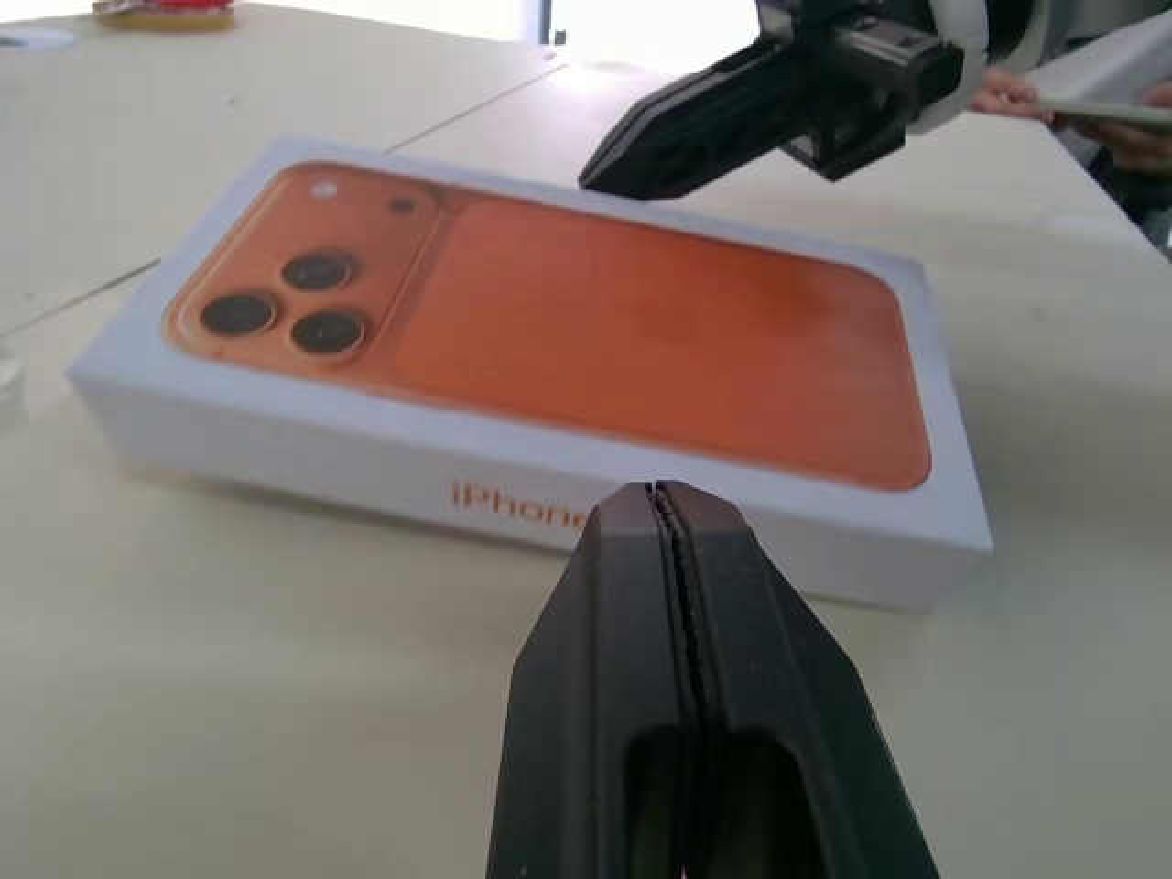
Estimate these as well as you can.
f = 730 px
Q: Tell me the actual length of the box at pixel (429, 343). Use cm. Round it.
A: 18 centimeters
